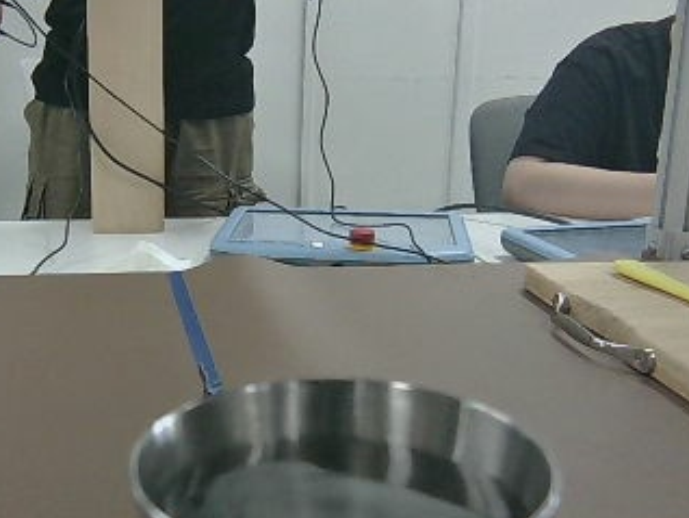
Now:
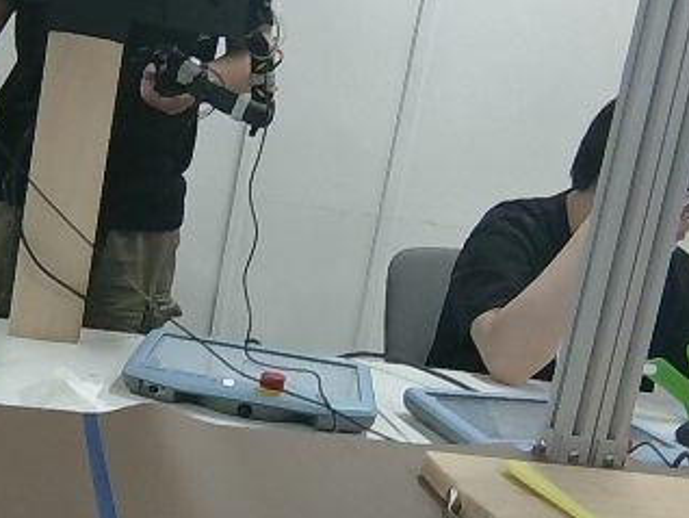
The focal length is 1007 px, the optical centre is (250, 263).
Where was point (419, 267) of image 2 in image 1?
[502, 117]
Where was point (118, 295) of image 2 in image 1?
[199, 186]
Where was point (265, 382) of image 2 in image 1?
[355, 239]
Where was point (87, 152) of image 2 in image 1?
[143, 36]
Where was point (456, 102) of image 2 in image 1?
out of view
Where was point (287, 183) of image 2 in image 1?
[355, 58]
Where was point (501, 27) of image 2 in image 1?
out of view
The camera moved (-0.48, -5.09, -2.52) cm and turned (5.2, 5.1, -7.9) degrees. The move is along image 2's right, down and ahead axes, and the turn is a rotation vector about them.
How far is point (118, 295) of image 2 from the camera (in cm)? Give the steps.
Match in image 1: (199, 186)
Lens distortion: small
Without the rotation = (199, 186) rotated by (-5.2, -5.1, 7.9) degrees = (114, 265)
Disparity in y = 265 - 295 = -30 px
Pixels from centre = 265 - 263 = 2 px
Depth = (focal length × move down - pixels from centre × move ahead) / disparity = (1007 × (-5.09) - 2 × (-2.52)) / (-30) = (-5125.63 - (-5.04)) / (-30) = -5120.59 / (-30) = 170.7 cm
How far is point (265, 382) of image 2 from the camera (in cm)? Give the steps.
Match in image 1: (355, 239)
Lens distortion: small
Without the rotation = (355, 239) rotated by (-5.2, -5.1, 7.9) degrees = (261, 339)
Disparity in y = 339 - 382 = -43 px
Pixels from centre = 339 - 263 = 76 px
Depth = (focal length × move down - pixels from centre × move ahead) / disparity = (1007 × (-5.09) - 76 × (-2.52)) / (-43) = (-5125.63 - (-191.52)) / (-43) = -4934.11 / (-43) = 114.7 cm
